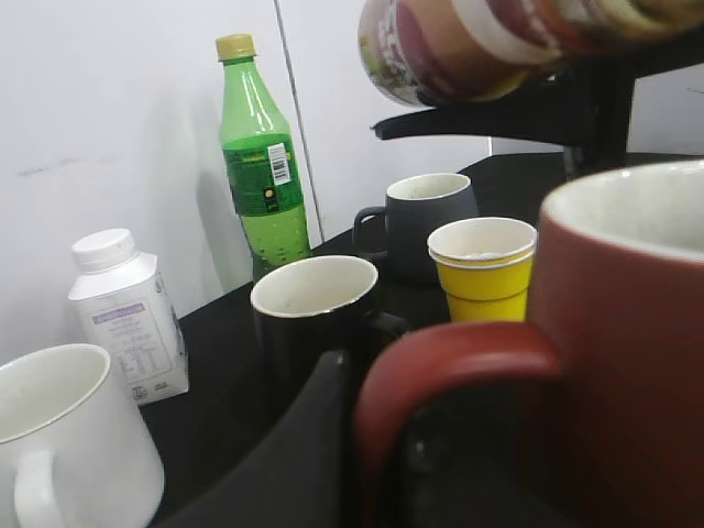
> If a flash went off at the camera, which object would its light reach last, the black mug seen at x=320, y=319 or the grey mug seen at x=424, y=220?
The grey mug
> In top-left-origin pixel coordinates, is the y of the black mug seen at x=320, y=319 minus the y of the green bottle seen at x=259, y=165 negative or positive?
Positive
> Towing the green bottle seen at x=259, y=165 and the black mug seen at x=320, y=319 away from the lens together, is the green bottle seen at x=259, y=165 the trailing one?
No
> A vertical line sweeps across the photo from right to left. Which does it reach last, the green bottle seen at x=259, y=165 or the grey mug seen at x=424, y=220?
The green bottle
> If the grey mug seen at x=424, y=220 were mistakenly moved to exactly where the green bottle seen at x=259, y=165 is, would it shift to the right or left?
Left
